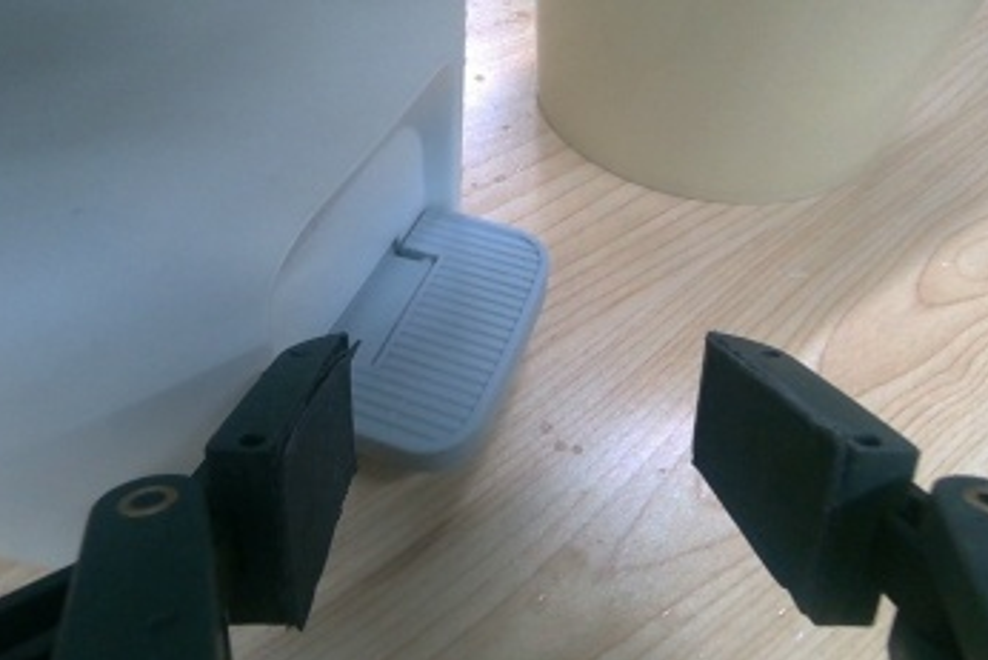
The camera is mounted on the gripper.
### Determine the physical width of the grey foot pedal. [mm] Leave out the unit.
47

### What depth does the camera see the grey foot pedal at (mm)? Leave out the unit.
164

